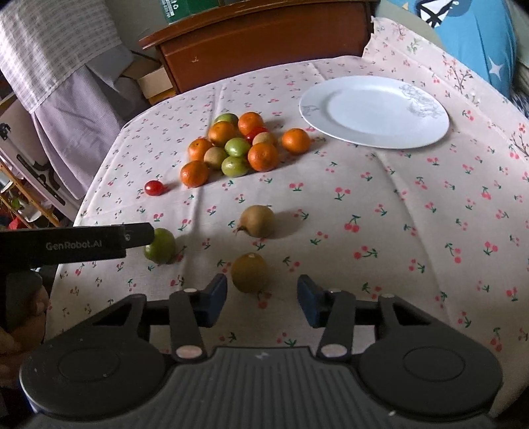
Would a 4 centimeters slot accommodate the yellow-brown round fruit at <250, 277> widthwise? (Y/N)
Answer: Y
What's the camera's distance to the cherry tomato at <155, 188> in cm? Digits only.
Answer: 27.3
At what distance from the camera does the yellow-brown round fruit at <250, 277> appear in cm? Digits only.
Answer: 16.1
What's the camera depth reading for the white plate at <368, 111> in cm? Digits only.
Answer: 28.0
